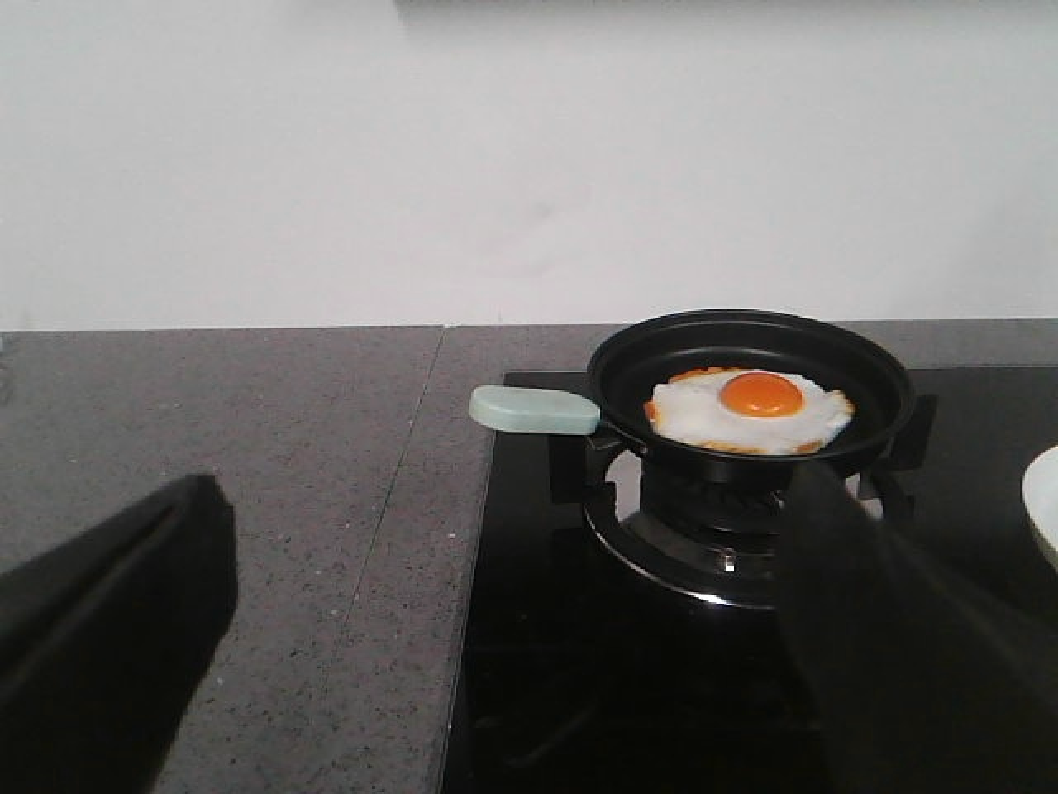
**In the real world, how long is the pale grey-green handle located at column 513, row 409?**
About 63 millimetres

